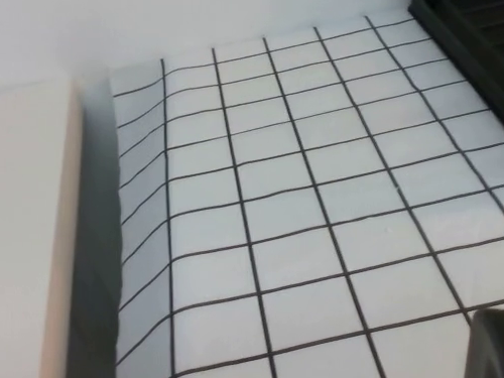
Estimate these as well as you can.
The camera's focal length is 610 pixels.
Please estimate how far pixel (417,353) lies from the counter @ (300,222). 12.1 cm
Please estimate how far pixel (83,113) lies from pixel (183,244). 27.9 cm
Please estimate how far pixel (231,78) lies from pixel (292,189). 17.5 cm
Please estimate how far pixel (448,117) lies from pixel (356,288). 17.9 cm
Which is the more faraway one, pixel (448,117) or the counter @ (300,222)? pixel (448,117)
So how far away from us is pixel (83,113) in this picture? 62.4 cm
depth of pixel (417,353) 30.5 cm
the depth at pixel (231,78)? 55.8 cm
